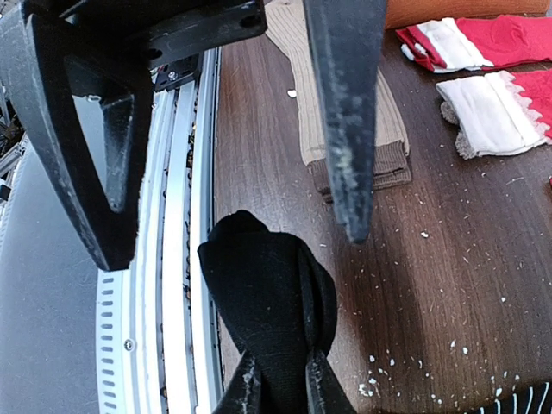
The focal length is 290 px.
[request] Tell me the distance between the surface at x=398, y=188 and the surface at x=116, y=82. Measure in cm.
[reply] 18.6 cm
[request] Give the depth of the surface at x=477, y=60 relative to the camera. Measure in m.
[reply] 0.209 m
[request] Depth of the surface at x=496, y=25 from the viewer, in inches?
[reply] 8.6 in
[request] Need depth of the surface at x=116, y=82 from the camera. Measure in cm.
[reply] 8.2 cm
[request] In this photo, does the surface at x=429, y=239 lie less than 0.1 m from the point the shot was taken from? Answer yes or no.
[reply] No
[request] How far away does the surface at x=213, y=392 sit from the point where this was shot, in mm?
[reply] 180 mm
